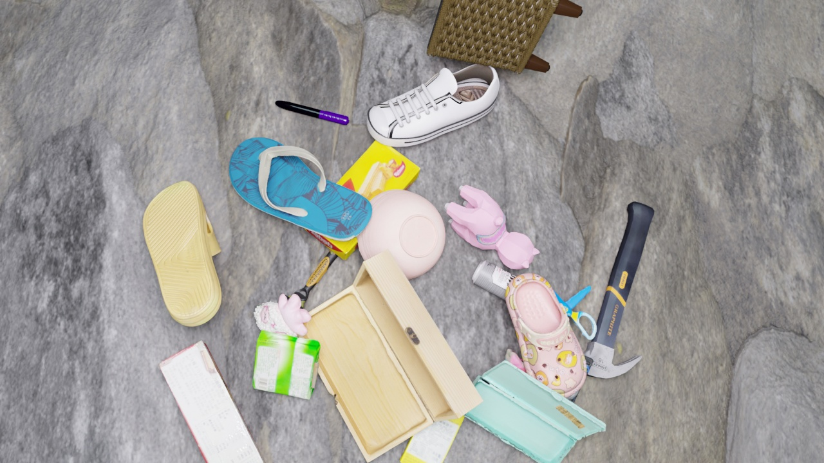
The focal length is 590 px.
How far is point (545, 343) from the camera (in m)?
0.852
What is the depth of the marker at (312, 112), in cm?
104.1
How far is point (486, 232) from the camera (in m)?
0.931
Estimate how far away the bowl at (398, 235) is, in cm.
94.1
